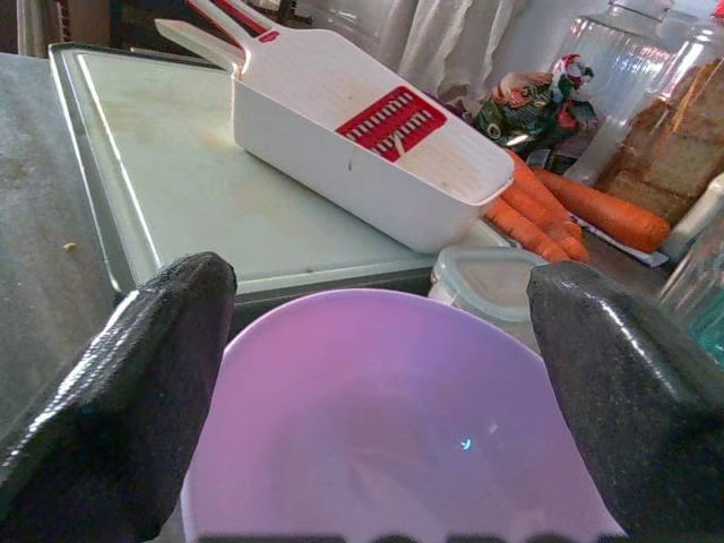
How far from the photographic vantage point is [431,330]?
7.25 inches

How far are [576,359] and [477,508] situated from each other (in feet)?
0.40

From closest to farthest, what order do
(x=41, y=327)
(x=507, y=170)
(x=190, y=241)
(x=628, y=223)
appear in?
(x=41, y=327) → (x=190, y=241) → (x=507, y=170) → (x=628, y=223)

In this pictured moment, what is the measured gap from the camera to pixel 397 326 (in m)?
0.18

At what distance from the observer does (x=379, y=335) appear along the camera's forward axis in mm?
181

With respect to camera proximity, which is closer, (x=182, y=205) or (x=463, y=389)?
(x=463, y=389)

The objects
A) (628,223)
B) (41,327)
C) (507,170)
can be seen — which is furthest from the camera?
(628,223)

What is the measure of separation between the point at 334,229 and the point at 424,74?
68.6 cm

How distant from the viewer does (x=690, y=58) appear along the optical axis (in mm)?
518

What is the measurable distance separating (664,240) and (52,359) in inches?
21.29

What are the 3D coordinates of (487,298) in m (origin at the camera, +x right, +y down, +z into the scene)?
(0.066, 0.019, 0.239)

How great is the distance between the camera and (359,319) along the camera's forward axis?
0.17 m

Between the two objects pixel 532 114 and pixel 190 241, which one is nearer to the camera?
pixel 190 241

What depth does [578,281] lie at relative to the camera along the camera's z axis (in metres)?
0.08

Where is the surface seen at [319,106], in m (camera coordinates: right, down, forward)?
(-0.030, -0.111, 0.328)

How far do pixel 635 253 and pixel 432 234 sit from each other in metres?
0.32

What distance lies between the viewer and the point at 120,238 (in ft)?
0.80

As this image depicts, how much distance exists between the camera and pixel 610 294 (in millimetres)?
75

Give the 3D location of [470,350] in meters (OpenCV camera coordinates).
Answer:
(0.044, 0.036, 0.184)

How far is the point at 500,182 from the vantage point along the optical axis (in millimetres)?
308

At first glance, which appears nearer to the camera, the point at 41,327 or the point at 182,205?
the point at 41,327

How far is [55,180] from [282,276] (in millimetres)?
176

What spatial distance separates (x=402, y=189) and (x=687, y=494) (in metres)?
0.24
